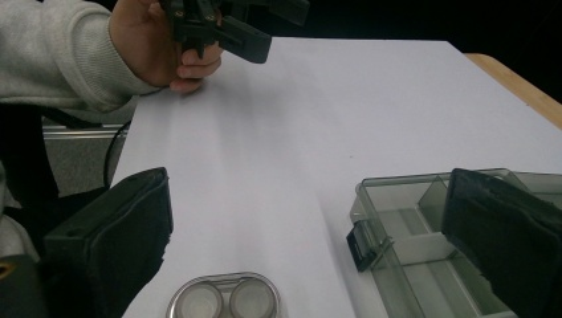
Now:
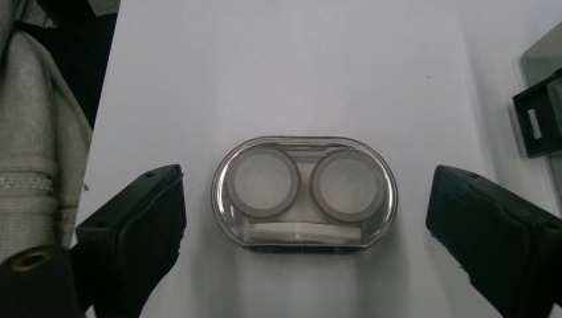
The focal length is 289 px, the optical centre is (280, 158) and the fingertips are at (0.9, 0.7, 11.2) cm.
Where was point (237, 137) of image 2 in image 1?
[184, 279]
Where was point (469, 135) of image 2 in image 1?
[327, 262]
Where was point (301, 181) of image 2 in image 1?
[224, 304]
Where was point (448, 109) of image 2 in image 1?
[314, 247]
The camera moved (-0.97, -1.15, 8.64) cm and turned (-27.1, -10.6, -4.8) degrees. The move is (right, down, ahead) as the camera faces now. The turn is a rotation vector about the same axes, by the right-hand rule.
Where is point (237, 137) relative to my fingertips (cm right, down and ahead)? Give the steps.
In image 1: (184, 279)
Lens distortion: small
With the camera's turn undone = (184, 279) rotated by (27.1, 10.6, 4.8) degrees = (243, 129)
Disparity in y = 129 - 137 = -8 px, too small to triangulate
Estimated depth ≈ 12.4 cm
Right of the camera = (x - centre x) · depth / focal length = (237 - 280) · 12.4 / 289 = -1.8 cm
Down from the camera = (y - centre y) · depth / focal length = (137 - 158) · 12.4 / 289 = -0.9 cm
From the fingertips = (right, down, depth) - fingertips = (-1.8, -0.9, 12.4) - (0.9, 0.7, 11.2) = (-2.7, -1.6, 1.2) cm
Is that point where the fingertips would close? no
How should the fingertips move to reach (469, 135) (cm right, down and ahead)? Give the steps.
In image 1: (327, 262)
Lens distortion: small
With the camera's turn undone = (327, 262) rotated by (27.1, 10.6, 4.8) degrees = (378, 128)
Disparity in x = 378 - 469 = -91 px
Pixels from centre = 378 - 280 = 98 px
Depth = (focal length · move right - pixels from centre · move ahead) / disparity = (289 · (-0.97) - 98 · 8.64) / (-91) = (-280.33 - 846.72) / (-91) = -1127.05 / (-91) = 12.4 cm
Right of the camera = (x - centre x) · depth / focal length = (469 - 280) · 12.4 / 289 = 8.1 cm
Down from the camera = (y - centre y) · depth / focal length = (135 - 158) · 12.4 / 289 = -1.0 cm
From the fingertips = (right, down, depth) - fingertips = (8.1, -1.0, 12.4) - (0.9, 0.7, 11.2) = (7.2, -1.7, 1.2) cm
Is that point where the fingertips would close? no
